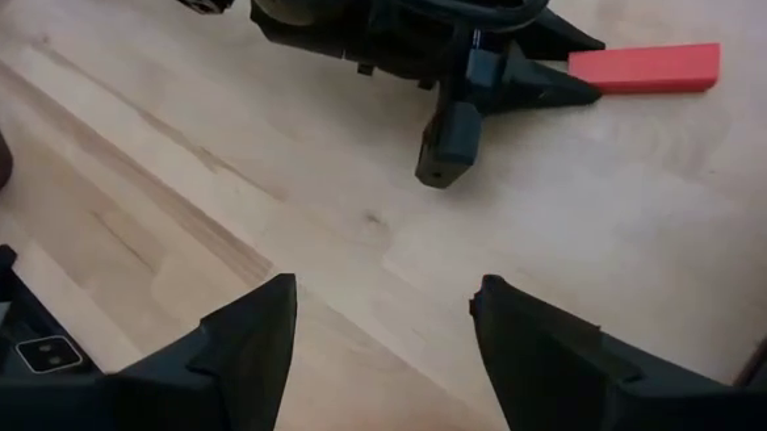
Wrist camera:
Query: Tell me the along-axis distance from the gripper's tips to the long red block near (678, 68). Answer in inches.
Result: 6.4 in
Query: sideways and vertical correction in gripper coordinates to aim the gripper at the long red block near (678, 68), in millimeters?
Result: right by 178 mm, up by 50 mm
